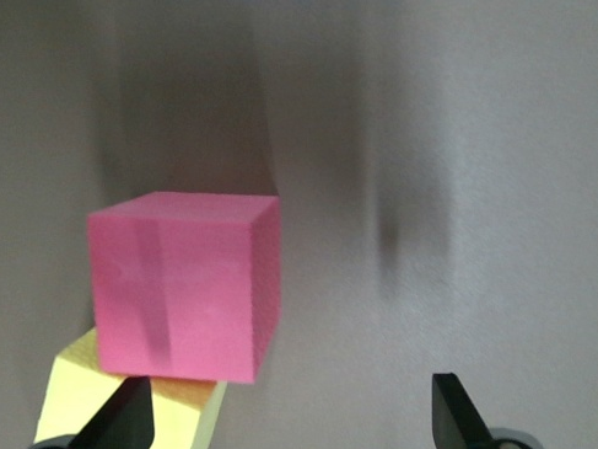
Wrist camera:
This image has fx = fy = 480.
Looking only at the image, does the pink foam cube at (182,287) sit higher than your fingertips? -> Yes
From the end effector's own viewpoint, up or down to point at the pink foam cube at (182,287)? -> Up
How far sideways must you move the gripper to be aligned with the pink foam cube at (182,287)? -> 3.9 centimeters to the left
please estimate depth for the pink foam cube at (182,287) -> 16.5 centimeters
